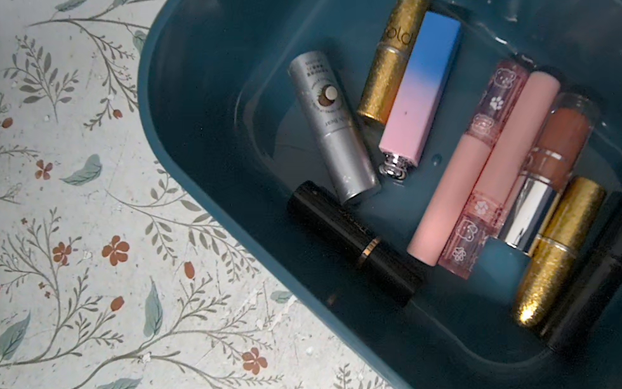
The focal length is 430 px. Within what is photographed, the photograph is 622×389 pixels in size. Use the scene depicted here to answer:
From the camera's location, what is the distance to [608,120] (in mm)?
189

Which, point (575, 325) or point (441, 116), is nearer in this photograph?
point (575, 325)

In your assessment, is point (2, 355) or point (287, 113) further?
point (2, 355)

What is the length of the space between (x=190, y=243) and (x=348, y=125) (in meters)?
0.116

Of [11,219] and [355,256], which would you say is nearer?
[355,256]

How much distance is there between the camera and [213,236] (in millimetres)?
267

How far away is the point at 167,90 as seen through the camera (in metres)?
0.221

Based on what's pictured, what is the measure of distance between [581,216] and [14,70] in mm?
347

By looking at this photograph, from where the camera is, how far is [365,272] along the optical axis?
0.215m

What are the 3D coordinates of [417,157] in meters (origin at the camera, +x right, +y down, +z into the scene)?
(0.055, -0.018, 0.214)

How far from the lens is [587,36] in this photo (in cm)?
16.4

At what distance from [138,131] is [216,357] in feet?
0.439

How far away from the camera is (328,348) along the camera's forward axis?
0.777 feet

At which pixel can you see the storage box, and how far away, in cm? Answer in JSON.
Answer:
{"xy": [185, 120], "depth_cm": 23.5}

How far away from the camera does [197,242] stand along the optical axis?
0.885 ft

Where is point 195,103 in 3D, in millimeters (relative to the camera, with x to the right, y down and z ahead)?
(-54, -41, 237)

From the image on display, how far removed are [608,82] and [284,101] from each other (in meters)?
0.168

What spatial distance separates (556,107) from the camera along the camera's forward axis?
192mm
